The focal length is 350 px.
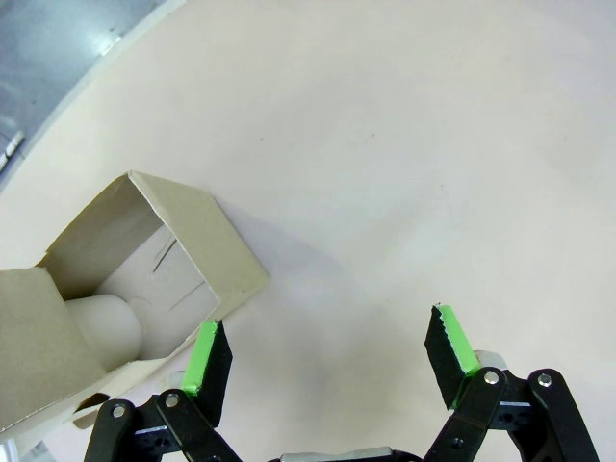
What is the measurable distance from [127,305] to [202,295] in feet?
0.23

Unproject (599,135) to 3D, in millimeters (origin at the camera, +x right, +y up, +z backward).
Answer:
(241, 83, -208)

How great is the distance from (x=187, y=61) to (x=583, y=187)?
0.34m

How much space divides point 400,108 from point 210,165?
0.15 meters

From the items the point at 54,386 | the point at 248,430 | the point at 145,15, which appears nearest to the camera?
the point at 54,386

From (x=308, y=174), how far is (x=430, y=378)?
0.17 metres

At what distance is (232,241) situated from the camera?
223 millimetres

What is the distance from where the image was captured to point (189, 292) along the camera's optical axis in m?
0.25

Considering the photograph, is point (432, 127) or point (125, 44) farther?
point (125, 44)

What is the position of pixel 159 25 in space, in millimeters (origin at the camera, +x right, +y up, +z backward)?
(-141, 200, -269)

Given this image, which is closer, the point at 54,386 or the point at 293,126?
the point at 54,386

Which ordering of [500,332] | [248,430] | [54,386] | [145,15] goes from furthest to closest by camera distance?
1. [145,15]
2. [248,430]
3. [500,332]
4. [54,386]

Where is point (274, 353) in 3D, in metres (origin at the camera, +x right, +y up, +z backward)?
(-0.024, -0.084, -0.239)

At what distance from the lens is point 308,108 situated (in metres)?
0.24

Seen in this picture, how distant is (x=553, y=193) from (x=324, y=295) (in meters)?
0.19

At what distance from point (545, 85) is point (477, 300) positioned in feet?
0.60

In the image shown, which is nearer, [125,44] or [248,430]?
[248,430]

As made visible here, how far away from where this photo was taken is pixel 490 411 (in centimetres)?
7.2

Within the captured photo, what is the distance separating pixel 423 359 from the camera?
0.736 ft

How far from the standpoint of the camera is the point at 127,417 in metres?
0.08

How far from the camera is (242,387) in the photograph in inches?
9.52

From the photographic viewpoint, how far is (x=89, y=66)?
1334 millimetres

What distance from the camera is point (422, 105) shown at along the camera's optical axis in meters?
0.23
